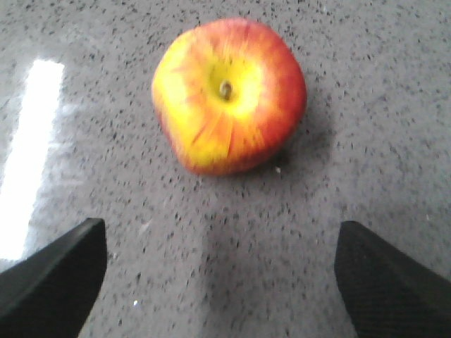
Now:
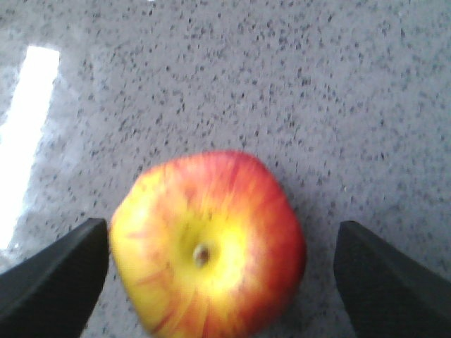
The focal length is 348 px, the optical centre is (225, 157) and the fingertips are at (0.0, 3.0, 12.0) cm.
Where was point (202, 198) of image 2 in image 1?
[224, 45]
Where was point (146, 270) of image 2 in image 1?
[186, 93]
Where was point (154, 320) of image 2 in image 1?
[193, 131]
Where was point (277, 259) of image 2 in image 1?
[284, 87]
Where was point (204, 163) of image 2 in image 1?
[224, 22]
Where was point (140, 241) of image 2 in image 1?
[180, 73]
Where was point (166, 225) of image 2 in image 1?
[198, 63]
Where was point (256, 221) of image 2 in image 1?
[266, 60]
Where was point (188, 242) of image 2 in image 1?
[215, 81]
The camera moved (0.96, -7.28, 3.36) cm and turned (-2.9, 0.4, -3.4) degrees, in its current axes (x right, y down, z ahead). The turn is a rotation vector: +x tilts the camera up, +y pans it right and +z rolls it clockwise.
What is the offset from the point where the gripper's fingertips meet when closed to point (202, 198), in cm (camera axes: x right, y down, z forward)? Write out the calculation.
In image 1: (224, 45)
Lens distortion: small
Corrected for the turn = (224, 45) rotated by (2.9, -0.4, 3.4) degrees = (229, 25)
Parallax in y = 25 - 198 = -173 px
Pixels from centre = 25 - 157 = -132 px
Depth = (focal length * move down - pixels from centre * move ahead) / parallax = (348 * (-7.28) - (-132) * 3.36) / (-173) = (-2533.44 - (-443.52)) / (-173) = -2089.92 / (-173) = 12.1 cm
Right of the camera = (x - centre x) * depth / focal length = (202 - 225) * 12.1 / 348 = -0.8 cm
Down from the camera = (y - centre y) * depth / focal length = (198 - 157) * 12.1 / 348 = 1.4 cm
Offset = (right, down, depth) - fingertips = (-0.8, 1.4, 12.1) - (0.0, 3.0, 12.0) = (-0.8, -1.6, 0.1) cm
Is that point where the fingertips would close? maybe
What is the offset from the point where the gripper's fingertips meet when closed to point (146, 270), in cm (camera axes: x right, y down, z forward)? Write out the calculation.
In image 1: (186, 93)
Lens distortion: small
Corrected for the turn = (186, 93) rotated by (2.9, -0.4, 3.4) degrees = (188, 72)
Parallax in y = 72 - 270 = -198 px
Pixels from centre = 72 - 157 = -85 px
Depth = (focal length * move down - pixels from centre * move ahead) / parallax = (348 * (-7.28) - (-85) * 3.36) / (-198) = (-2533.44 - (-285.6)) / (-198) = -2247.84 / (-198) = 11.4 cm
Right of the camera = (x - centre x) * depth / focal length = (146 - 225) * 11.4 / 348 = -2.6 cm
Down from the camera = (y - centre y) * depth / focal length = (270 - 157) * 11.4 / 348 = 3.7 cm
Offset = (right, down, depth) - fingertips = (-2.6, 3.7, 11.4) - (0.0, 3.0, 12.0) = (-2.6, 0.7, -0.6) cm
Is that point where the fingertips would close? maybe
